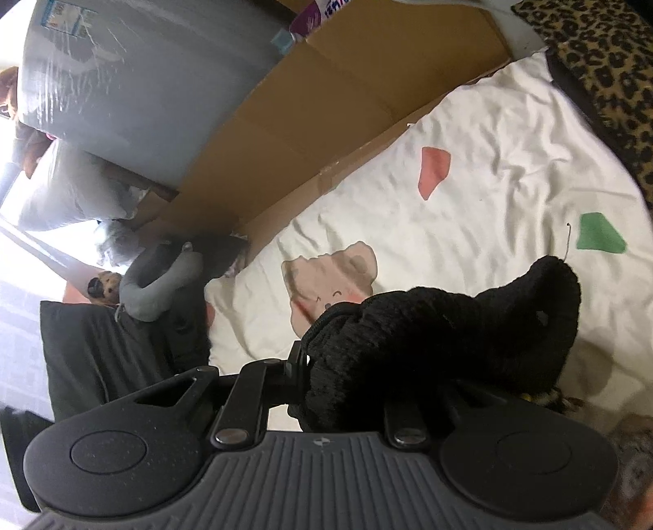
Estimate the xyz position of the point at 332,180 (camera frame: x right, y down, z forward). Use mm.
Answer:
(16, -189, 573)

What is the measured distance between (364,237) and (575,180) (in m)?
0.294

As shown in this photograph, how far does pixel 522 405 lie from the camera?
0.061 m

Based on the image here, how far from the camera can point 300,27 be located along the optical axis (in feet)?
1.186

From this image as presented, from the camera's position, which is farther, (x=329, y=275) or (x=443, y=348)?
(x=329, y=275)

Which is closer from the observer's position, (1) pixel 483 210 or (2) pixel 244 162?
(1) pixel 483 210

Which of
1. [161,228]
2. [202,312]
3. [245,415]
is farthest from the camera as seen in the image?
[161,228]

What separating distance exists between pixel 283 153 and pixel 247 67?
19.7 cm

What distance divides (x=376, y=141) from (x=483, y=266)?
1.078 feet

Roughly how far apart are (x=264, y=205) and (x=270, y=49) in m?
0.394

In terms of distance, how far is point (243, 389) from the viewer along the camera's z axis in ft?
0.255

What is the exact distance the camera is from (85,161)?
1.934 ft

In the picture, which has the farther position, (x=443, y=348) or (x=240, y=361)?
(x=240, y=361)

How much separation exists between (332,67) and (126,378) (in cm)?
87.4

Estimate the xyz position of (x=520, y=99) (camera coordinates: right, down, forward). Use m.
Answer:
(0.240, -0.219, 0.268)

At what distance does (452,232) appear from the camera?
326 millimetres

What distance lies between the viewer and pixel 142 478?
0.038 m

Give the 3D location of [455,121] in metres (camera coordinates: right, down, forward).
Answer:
(0.178, -0.212, 0.346)

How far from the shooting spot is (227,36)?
0.409 metres

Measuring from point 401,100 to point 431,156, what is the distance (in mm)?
139

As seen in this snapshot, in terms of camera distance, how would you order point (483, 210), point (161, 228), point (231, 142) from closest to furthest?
point (483, 210), point (231, 142), point (161, 228)

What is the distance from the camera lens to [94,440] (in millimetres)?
44

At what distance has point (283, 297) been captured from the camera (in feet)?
1.738
